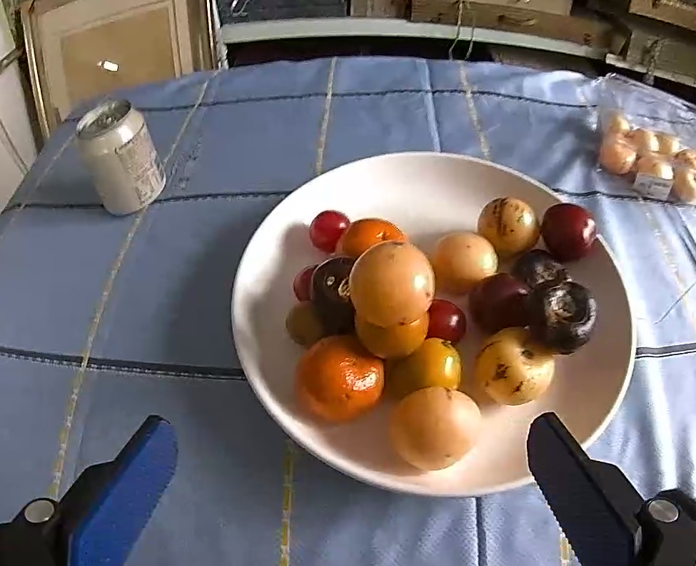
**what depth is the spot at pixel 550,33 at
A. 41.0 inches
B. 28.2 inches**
A. 41.0 inches

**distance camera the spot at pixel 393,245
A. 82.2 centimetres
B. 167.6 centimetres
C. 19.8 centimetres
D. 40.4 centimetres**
C. 19.8 centimetres

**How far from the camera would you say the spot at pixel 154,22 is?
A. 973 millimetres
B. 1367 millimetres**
A. 973 millimetres

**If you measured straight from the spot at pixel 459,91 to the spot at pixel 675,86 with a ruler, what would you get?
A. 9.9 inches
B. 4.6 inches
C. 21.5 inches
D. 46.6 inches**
D. 46.6 inches

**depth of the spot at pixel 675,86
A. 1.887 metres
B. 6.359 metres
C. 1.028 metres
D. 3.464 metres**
C. 1.028 metres

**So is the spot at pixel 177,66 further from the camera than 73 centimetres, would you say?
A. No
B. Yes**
B. Yes

